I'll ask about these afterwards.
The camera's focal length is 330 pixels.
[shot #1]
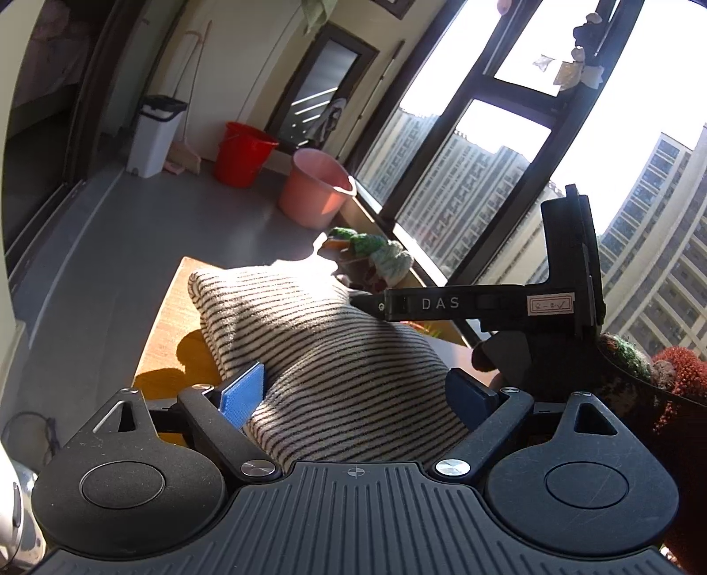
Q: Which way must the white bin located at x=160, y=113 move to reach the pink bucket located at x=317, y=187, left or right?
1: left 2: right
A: 2
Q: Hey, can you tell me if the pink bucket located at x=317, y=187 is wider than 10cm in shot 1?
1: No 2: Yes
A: 2
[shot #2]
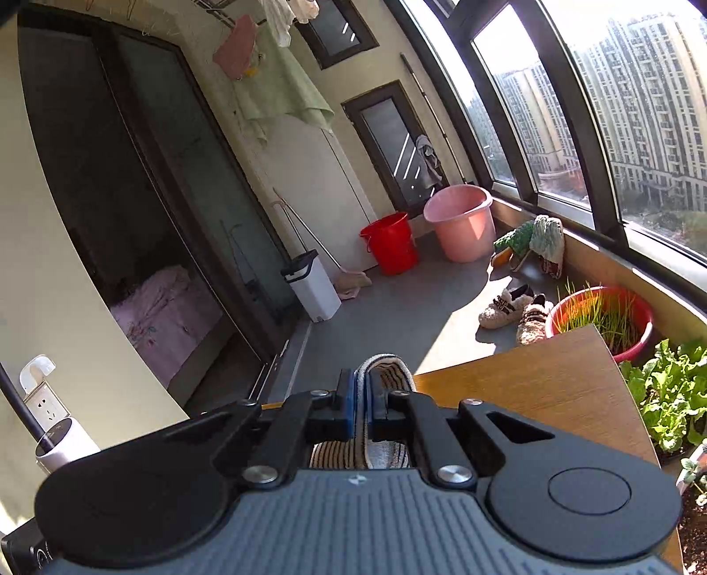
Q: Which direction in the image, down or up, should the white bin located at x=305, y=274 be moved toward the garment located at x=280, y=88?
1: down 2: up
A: 2
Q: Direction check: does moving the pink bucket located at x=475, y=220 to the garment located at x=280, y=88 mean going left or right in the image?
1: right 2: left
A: 2
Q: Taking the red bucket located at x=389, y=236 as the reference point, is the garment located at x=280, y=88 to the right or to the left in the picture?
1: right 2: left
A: 2
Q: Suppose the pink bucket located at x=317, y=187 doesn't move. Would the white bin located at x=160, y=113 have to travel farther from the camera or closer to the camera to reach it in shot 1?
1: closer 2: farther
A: 2
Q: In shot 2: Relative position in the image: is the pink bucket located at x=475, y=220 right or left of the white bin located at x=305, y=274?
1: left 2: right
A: 2
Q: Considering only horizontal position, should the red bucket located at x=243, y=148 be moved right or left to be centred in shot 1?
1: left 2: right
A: 2
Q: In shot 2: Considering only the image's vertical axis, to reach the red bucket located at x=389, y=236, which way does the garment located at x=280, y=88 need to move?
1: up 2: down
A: 2
